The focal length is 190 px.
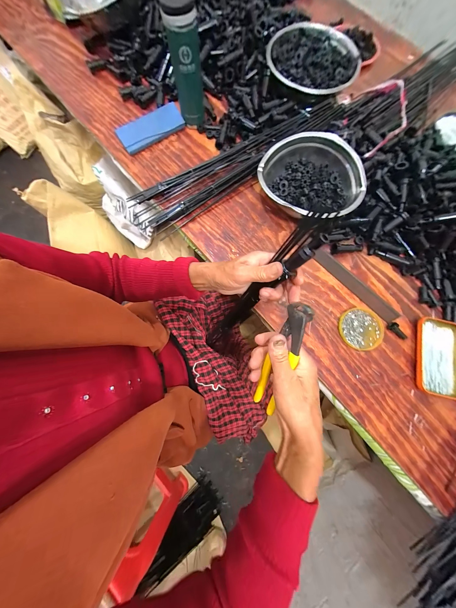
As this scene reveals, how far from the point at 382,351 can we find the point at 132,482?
457 mm

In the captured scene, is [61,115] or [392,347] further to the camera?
[61,115]

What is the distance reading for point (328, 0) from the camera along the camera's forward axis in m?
0.54

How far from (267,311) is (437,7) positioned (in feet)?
5.54

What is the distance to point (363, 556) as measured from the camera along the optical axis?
610mm

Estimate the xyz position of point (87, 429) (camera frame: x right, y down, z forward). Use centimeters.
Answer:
(-12.2, 11.0, 16.9)

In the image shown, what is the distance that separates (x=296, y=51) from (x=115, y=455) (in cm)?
83.8

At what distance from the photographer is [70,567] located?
10.7 centimetres

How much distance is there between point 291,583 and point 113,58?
1.13 meters

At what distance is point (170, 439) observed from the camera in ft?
1.20

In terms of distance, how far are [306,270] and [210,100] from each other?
54.9 cm

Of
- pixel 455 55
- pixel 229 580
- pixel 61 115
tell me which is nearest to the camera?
pixel 229 580

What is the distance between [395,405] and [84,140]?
4.737 ft

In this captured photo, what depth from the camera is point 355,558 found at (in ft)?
2.02

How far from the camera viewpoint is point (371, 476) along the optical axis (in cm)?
77.3

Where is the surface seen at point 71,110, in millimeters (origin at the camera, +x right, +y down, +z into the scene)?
(-437, -541, 541)

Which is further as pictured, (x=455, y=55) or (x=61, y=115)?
(x=61, y=115)

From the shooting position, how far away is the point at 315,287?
41.8cm

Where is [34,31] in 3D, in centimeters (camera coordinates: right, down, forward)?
(-59.2, -83.4, 59.3)

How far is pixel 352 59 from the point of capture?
0.47 m

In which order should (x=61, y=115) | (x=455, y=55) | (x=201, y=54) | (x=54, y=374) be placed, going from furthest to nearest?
(x=61, y=115), (x=455, y=55), (x=201, y=54), (x=54, y=374)

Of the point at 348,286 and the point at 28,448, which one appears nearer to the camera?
the point at 28,448

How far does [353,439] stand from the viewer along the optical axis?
809mm
